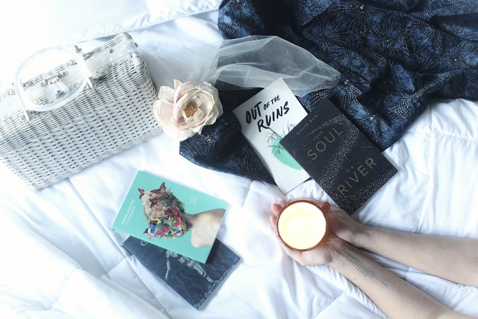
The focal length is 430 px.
Estimate, in the real 3D scene, the distance from the teal book cover at (x=171, y=215) to the sheer white tulle fabric at (x=250, y=65). In cm, please.
Answer:
around 35.0 cm
The teal book cover: less than 50 cm from camera? Reply YES or NO.
Answer:
NO
Based on this photo, what's the distance between the surface at (x=174, y=104) and the surface at (x=286, y=236)? In cm, please.
Answer:
around 32.7 cm
